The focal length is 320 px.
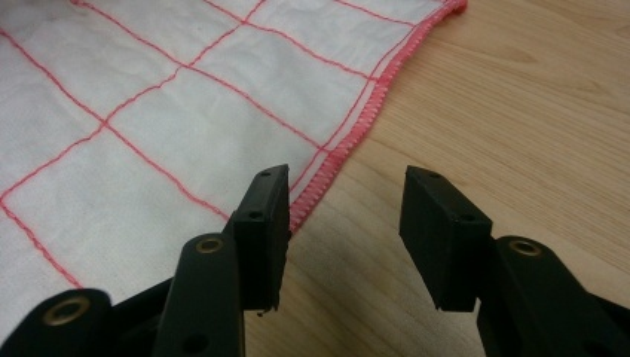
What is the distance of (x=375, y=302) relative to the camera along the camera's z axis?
4.29 inches

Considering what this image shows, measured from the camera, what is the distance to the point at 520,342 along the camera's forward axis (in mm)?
53

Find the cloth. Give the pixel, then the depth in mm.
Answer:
(149, 112), 144 mm

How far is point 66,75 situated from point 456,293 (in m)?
0.188

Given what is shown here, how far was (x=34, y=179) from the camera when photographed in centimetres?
12.6

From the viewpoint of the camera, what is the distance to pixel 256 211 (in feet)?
0.244

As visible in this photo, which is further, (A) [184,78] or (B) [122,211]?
(A) [184,78]

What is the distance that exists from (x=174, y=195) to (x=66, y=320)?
76 millimetres

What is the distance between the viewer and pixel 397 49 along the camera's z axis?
6.40 inches

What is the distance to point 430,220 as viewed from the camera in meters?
0.079

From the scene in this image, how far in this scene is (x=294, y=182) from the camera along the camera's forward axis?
0.426 ft

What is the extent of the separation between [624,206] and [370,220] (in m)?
0.105

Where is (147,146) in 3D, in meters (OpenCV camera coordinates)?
(-0.070, -0.013, 0.136)

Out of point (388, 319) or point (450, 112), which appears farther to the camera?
point (450, 112)

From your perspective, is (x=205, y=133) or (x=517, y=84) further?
(x=517, y=84)

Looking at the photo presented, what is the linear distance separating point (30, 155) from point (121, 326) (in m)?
0.113

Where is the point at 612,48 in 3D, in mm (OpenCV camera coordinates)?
(166, -72, 179)

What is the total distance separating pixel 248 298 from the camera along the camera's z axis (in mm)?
74
